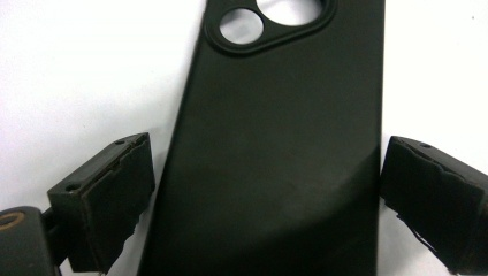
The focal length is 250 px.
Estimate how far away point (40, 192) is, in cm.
9.5
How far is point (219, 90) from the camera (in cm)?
9.0
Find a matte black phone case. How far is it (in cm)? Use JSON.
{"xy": [266, 207], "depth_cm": 7.9}
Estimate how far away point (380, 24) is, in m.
0.11
